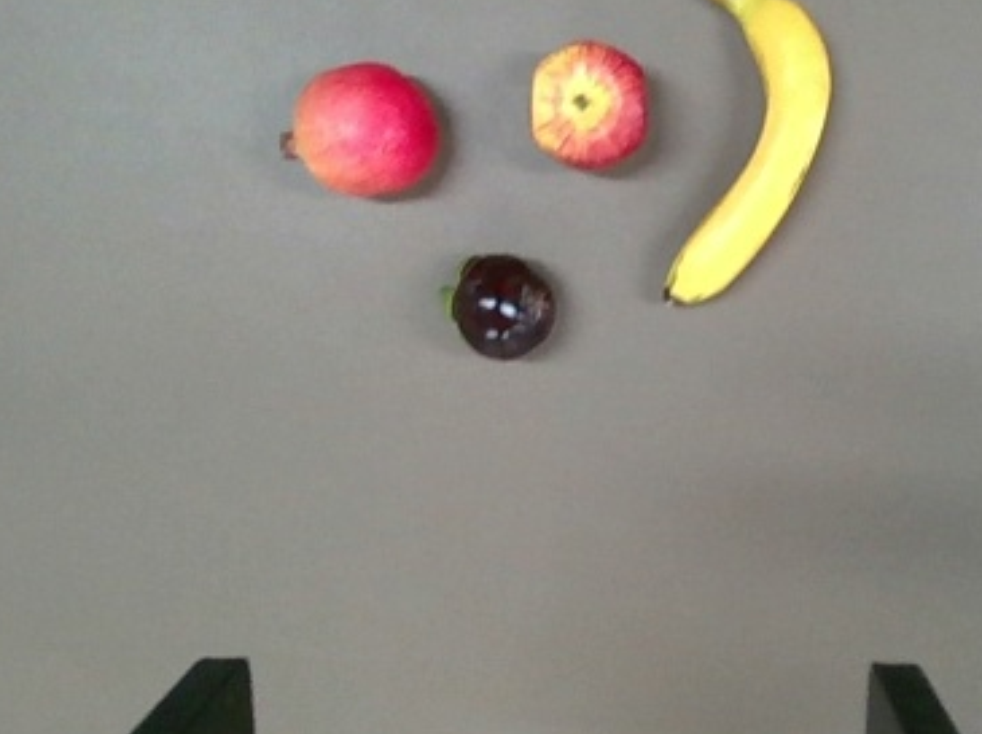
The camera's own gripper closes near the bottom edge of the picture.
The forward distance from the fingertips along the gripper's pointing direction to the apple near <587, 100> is 412 mm.
